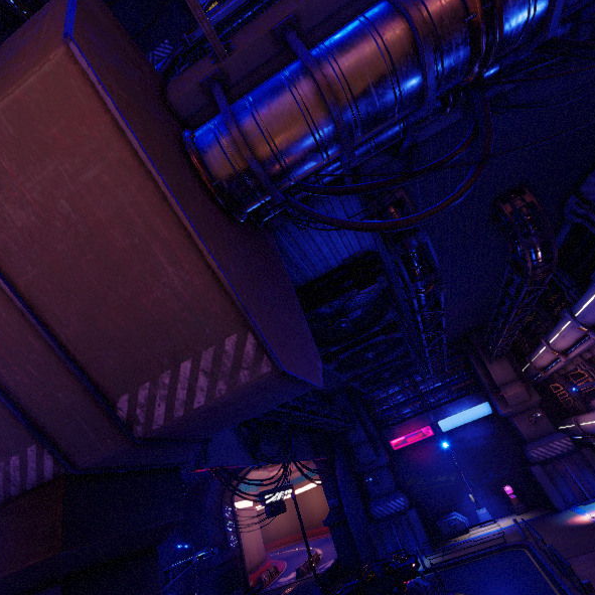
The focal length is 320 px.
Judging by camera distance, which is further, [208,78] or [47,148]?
[208,78]

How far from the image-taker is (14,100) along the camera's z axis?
3.94m

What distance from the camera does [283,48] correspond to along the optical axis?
5.76 m

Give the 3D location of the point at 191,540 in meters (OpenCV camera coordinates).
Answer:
(-10.90, 24.99, 33.17)

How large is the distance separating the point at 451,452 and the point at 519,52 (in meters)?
29.6

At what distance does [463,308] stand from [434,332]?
8.06 meters

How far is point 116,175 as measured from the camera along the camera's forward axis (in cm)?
413

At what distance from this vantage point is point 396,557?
1929 cm

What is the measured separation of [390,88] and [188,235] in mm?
3925

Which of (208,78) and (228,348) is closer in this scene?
(228,348)

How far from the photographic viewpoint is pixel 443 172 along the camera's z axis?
33.4ft

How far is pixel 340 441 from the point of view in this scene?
1223 inches

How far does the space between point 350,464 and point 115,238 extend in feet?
99.1

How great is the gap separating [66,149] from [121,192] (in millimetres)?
819

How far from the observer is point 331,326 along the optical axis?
47.6 feet

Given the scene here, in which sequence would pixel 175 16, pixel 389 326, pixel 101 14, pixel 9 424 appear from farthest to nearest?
1. pixel 389 326
2. pixel 175 16
3. pixel 9 424
4. pixel 101 14

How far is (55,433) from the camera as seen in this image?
5421 millimetres

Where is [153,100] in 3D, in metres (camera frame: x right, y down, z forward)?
(-2.37, -3.24, 5.28)

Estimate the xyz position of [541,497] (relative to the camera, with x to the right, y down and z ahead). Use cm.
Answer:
(1768, 1455, 2350)

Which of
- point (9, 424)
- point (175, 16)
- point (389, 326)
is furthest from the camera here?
point (389, 326)

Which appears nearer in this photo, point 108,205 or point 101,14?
point 108,205

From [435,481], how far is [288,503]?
50903 millimetres

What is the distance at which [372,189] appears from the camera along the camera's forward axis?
6.12 metres
